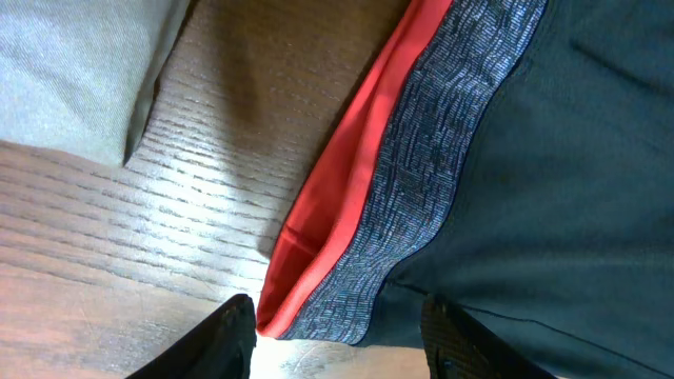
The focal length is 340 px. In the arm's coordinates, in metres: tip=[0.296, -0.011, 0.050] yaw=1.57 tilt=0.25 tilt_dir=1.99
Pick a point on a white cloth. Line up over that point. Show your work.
White cloth: pixel (85, 47)
Spot straight below the gripper: (308, 225)
Error right in the picture: about -0.059 m
Error up in the picture: about 0.068 m
Picture right, in the arm's axes = (cos(yaw), sin(yaw)) = (cos(1.57), sin(1.57)) = (0.001, 1.000)
Picture up, in the arm's axes = (-sin(yaw), cos(yaw)) = (-1.000, 0.001)
Move = error right * picture right + error up * picture up = -0.059 * (0.001, 1.000) + 0.068 * (-1.000, 0.001) = (-0.068, -0.059) m
New position = tip + move = (0.296, -0.011) + (-0.068, -0.059) = (0.228, -0.070) m
Length of the move = sqrt((-0.068)^2 + (-0.059)^2) = 0.090 m
Already lined up (within 0.02 m)? 0.090 >= 0.02, so no
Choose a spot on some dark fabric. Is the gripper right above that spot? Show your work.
Dark fabric: pixel (467, 61)
Spot straight below the gripper: (308, 225)
Error right in the picture: about 0.064 m
Error up in the picture: about 0.066 m
Picture right, in the arm's axes = (cos(yaw), sin(yaw)) = (cos(1.57), sin(1.57)) = (0.001, 1.000)
Picture up, in the arm's axes = (-sin(yaw), cos(yaw)) = (-1.000, 0.001)
Move = error right * picture right + error up * picture up = 0.064 * (0.001, 1.000) + 0.066 * (-1.000, 0.001) = (-0.066, 0.064) m
New position = tip + move = (0.296, -0.011) + (-0.066, 0.064) = (0.230, 0.053) m
Length of the move = sqrt((-0.066)^2 + 0.064^2) = 0.092 m
Lined up (within 0.02 m)? 0.092 >= 0.02, so no
